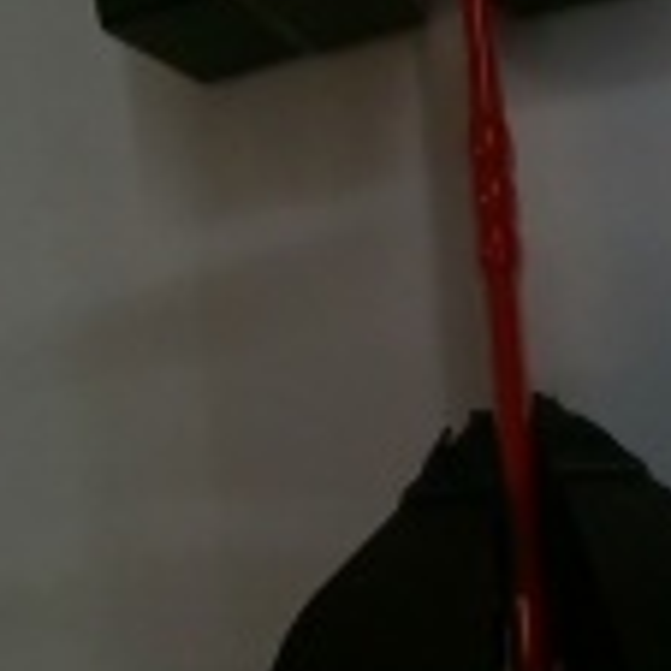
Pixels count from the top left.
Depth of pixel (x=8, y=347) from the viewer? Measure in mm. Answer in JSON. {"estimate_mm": 185}
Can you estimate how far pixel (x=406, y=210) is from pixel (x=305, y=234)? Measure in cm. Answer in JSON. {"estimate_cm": 1.8}
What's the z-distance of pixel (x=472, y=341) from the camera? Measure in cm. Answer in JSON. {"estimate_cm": 15.6}
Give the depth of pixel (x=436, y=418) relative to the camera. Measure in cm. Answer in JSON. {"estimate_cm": 15.8}
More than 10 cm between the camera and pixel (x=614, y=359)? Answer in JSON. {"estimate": true}
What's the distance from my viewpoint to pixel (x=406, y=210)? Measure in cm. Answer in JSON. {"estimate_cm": 16.0}
